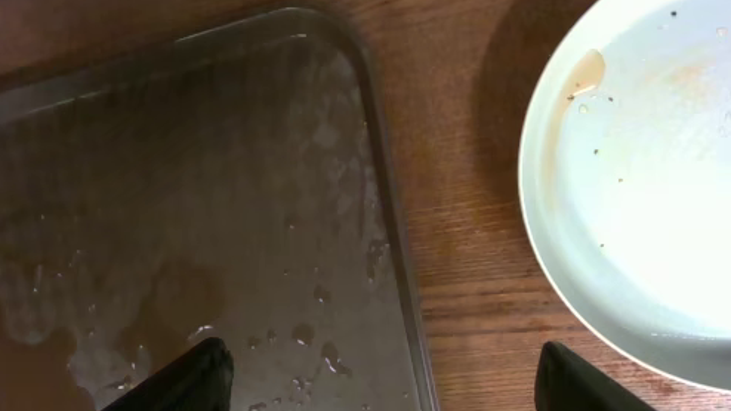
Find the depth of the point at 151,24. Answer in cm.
~29.0 centimeters.
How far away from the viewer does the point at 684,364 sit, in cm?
~20.5 centimeters.
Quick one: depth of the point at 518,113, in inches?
~9.3 inches.
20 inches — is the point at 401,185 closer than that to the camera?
Yes.
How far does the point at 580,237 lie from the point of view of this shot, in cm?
~22.3 centimeters.
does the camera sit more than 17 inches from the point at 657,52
No.
